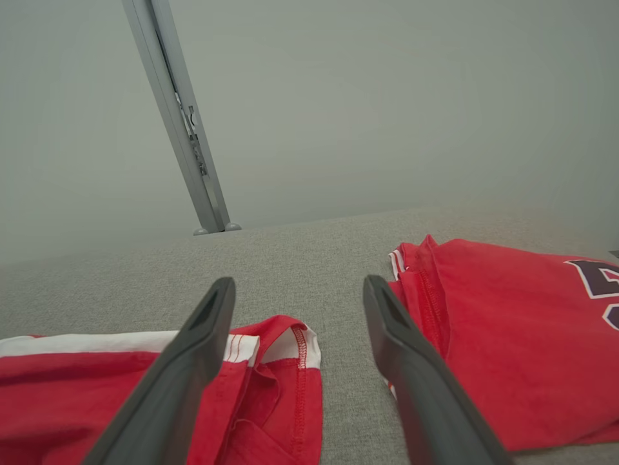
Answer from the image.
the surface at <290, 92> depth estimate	628 mm.
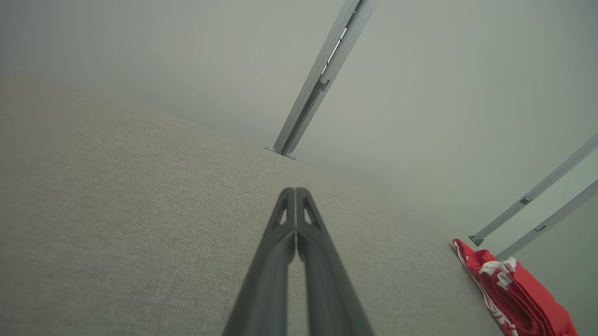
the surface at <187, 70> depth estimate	621 mm.
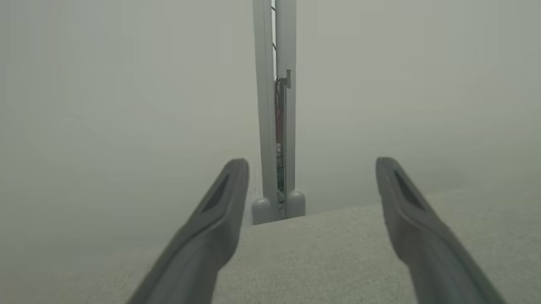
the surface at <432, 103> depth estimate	661 mm.
